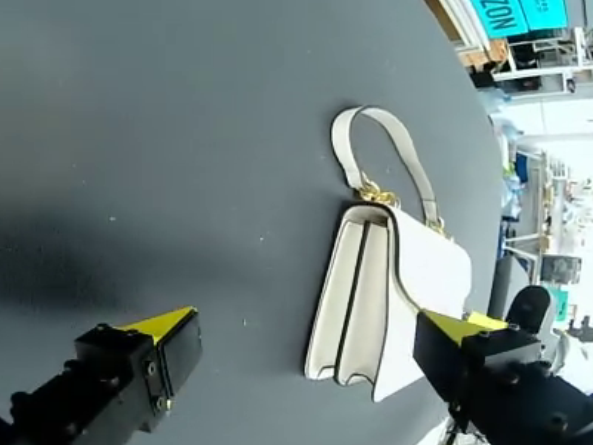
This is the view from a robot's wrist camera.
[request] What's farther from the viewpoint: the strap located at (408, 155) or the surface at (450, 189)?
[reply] the surface at (450, 189)
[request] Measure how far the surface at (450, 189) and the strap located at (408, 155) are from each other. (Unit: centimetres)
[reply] 14.6 centimetres
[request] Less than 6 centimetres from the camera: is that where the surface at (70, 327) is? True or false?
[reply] false
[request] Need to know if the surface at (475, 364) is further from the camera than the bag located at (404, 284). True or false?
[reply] false
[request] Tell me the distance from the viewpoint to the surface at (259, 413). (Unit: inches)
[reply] 7.6 inches
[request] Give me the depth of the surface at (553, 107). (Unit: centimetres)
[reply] 272.7 centimetres
